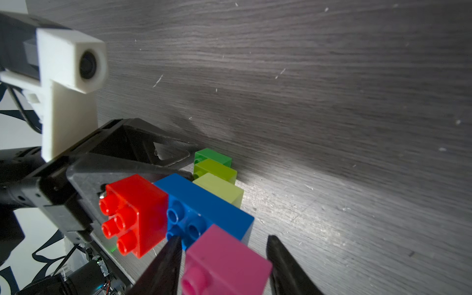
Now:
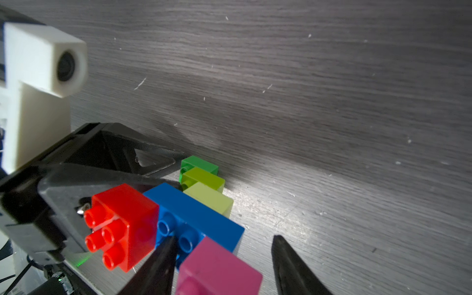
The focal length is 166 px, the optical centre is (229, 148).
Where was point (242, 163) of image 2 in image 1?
[256, 154]
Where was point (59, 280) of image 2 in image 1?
[97, 263]
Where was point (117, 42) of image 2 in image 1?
[137, 43]
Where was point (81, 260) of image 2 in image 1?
[114, 247]
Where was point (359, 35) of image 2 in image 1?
[387, 0]
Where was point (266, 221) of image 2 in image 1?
[282, 215]
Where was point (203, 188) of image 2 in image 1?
[213, 179]
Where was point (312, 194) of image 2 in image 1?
[333, 187]
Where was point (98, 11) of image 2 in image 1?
[121, 17]
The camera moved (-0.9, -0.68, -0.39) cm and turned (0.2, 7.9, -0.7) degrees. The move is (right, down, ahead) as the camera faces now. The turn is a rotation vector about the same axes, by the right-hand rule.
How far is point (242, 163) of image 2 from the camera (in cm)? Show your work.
Same point in image 1: (256, 154)
Lens distortion: small
Without the rotation = (256, 154) rotated by (-0.2, -7.9, 0.7) degrees = (233, 155)
Shift in x = 233 - 242 = -9 px, too small to triangulate
Depth ≈ 15.4 cm
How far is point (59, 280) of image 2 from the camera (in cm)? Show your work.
Same point in image 1: (97, 263)
Lens distortion: small, but non-square pixels can throw off triangulation
Depth ≈ 34.6 cm
